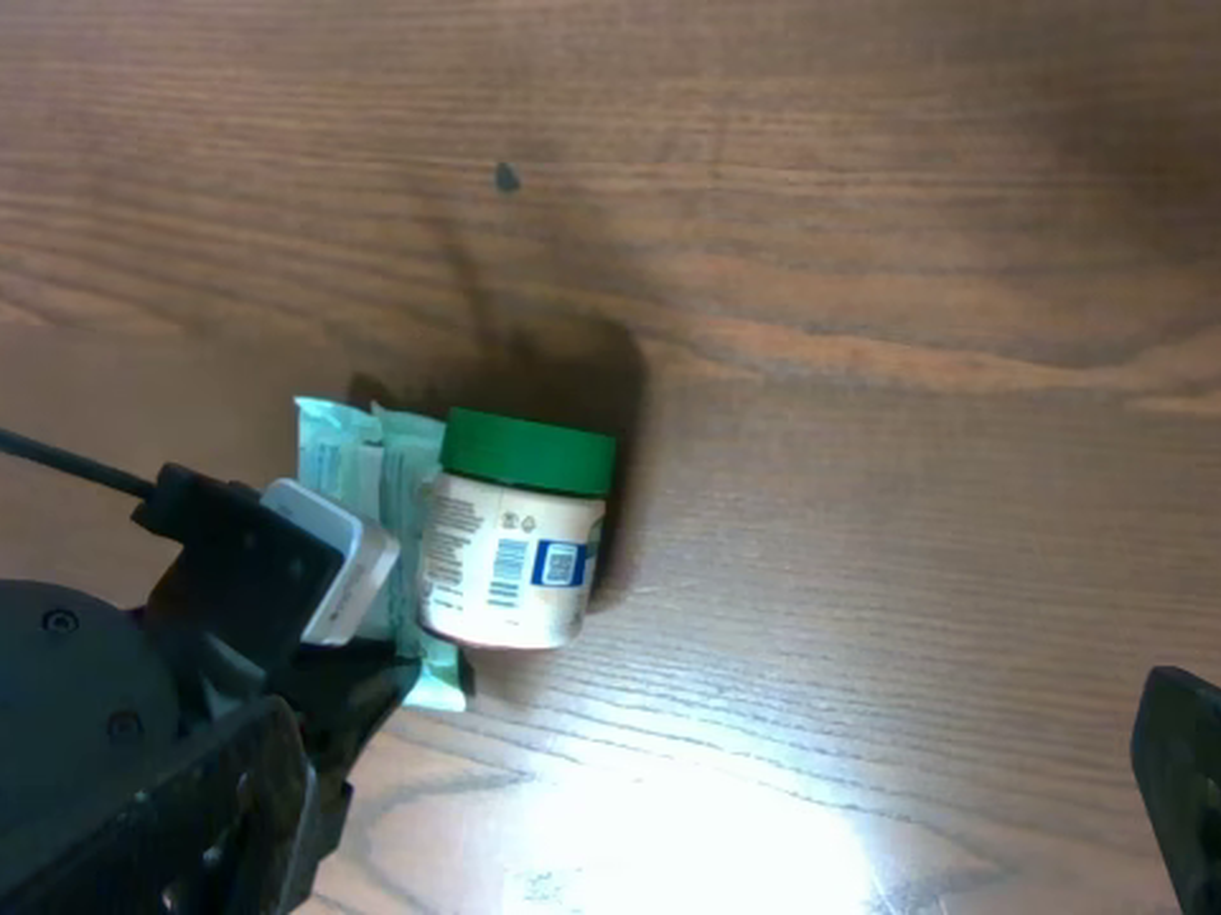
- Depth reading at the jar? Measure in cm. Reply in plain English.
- About 29.5 centimetres from the camera.
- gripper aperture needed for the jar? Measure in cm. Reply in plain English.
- Just about 6.2 centimetres.
